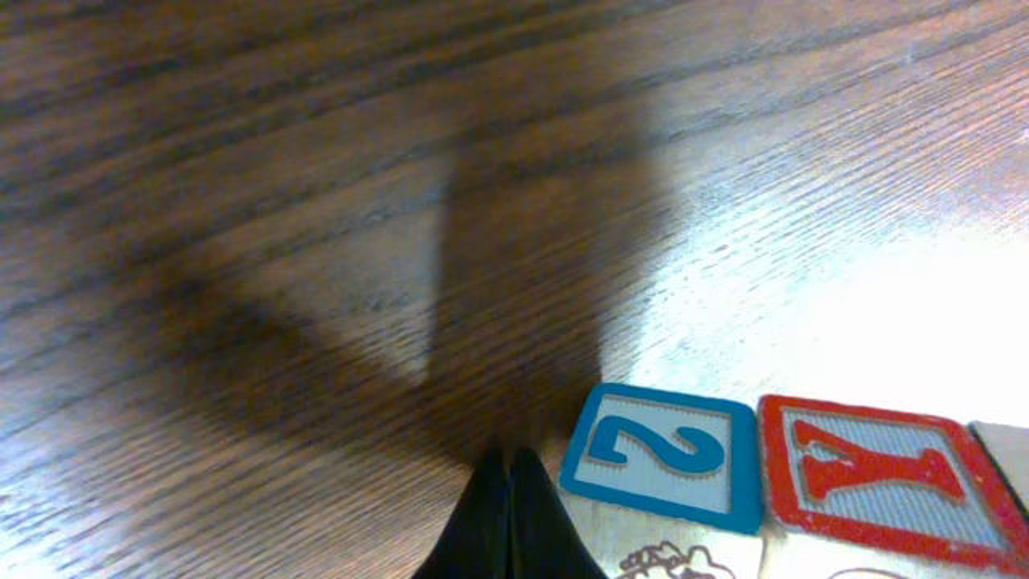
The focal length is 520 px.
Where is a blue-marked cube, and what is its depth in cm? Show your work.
Position in the image: (663, 451)
Opposite edges: (576, 431), (758, 472)
Apparent span = √((758 − 576)² + (472 − 431)²) = 187 px
Physical span ≈ 2.9 cm
Distance from the camera = focal length × physical span / apparent span = 520 × 2.9 / 187 = 8.1 cm
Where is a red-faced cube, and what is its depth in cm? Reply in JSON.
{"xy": [885, 481], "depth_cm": 7.4}
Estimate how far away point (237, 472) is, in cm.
7.3
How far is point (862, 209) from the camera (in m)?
0.131
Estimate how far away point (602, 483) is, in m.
0.081
